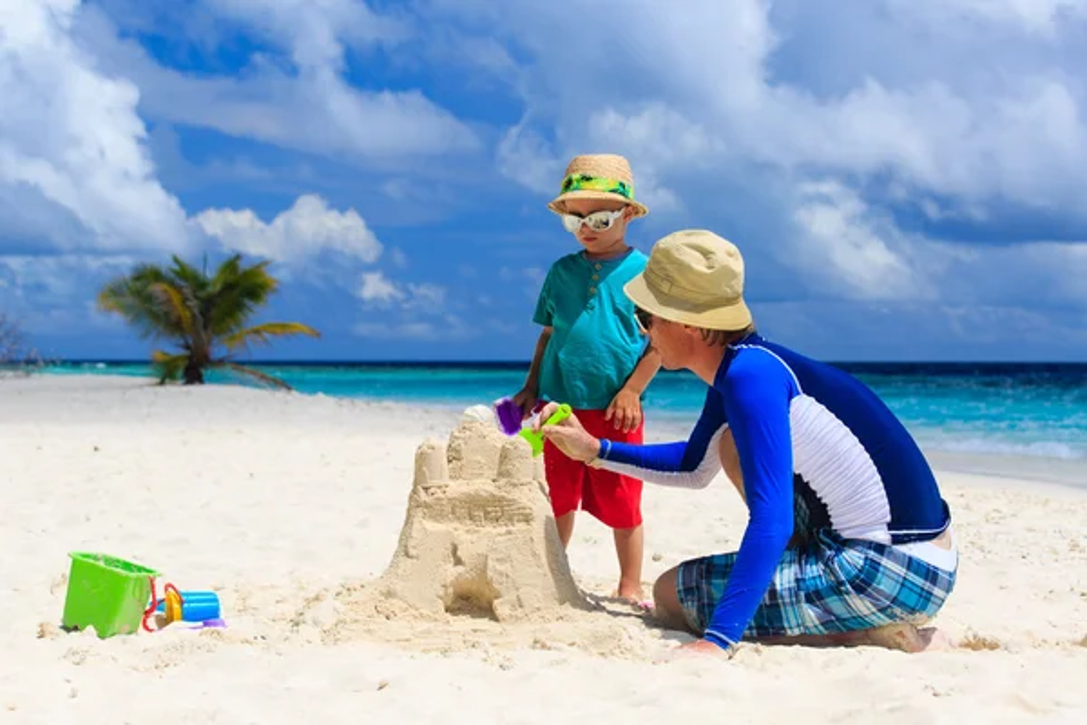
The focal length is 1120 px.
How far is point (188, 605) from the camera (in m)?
3.73
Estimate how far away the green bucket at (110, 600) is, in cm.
359.4
